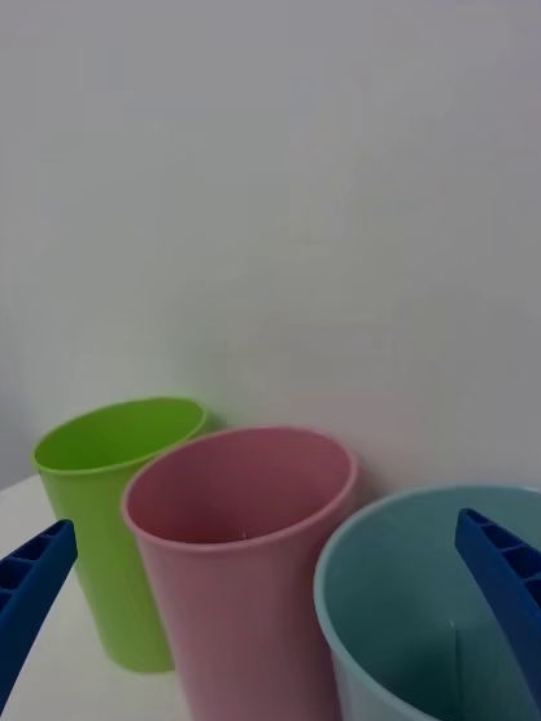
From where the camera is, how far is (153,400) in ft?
1.84

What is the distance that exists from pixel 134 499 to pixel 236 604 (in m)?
0.11

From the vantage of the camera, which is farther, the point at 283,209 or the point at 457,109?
the point at 283,209

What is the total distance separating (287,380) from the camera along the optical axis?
431mm

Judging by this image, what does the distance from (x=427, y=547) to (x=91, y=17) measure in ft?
1.70

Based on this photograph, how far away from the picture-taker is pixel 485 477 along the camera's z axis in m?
0.33

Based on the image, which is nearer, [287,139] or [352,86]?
[352,86]

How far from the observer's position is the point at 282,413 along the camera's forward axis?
0.45 meters

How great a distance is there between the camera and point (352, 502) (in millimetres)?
330

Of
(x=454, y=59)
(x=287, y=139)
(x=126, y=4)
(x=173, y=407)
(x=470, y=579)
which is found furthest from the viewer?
(x=173, y=407)

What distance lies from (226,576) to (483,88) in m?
0.30

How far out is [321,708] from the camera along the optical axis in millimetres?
337

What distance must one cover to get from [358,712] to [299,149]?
0.33m

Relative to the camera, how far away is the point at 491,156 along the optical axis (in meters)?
0.28

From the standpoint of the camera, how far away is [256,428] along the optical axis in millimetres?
425

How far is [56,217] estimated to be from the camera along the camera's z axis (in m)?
0.61

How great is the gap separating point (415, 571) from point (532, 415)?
0.391 feet

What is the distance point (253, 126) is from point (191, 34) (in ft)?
0.29

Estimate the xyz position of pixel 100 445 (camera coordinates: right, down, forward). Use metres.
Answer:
(-0.186, 0.093, 0.552)

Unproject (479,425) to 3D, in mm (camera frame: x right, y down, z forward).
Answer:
(134, 42, 326)

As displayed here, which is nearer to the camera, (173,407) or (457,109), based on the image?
(457,109)

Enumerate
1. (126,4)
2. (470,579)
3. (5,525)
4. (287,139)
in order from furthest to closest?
1. (5,525)
2. (126,4)
3. (287,139)
4. (470,579)

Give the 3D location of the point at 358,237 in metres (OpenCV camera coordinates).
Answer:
(0.059, -0.081, 0.345)
